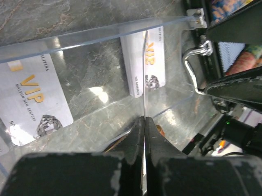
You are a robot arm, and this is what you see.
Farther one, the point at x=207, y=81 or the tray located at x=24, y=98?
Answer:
In this photo, of the point at x=207, y=81 and the tray located at x=24, y=98, the more distant one is the point at x=207, y=81.
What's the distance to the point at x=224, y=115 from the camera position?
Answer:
Seen from the camera, the point at x=224, y=115 lies at a depth of 0.434 m.
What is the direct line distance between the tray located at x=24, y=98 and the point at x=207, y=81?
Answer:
Taking depth into account, the tray located at x=24, y=98 and the point at x=207, y=81 are 0.288 m apart.
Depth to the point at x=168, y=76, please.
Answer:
The depth of the point at x=168, y=76 is 0.274 m.
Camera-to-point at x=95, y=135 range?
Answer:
From the viewpoint of this photo, the point at x=95, y=135 is 0.232 m away.
